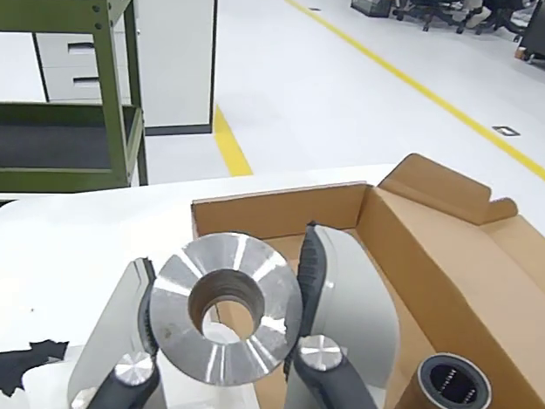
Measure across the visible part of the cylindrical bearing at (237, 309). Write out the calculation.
Actual size ≈ 3.9 cm
Endpoints: (149, 309), (301, 309)
Size in the image = 301 − 149 = 152 px
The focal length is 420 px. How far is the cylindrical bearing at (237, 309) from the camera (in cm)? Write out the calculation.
Distance = focal length × actual size / size in the image = 420 × 3.9 / 152 = 10.8 cm
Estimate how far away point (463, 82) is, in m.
2.757
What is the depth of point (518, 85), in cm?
280.2
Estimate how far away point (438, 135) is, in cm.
211.4
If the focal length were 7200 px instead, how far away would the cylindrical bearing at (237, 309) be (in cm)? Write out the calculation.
Distance = focal length × actual size / size in the image = 7200 × 3.9 / 152 = 184.7 cm
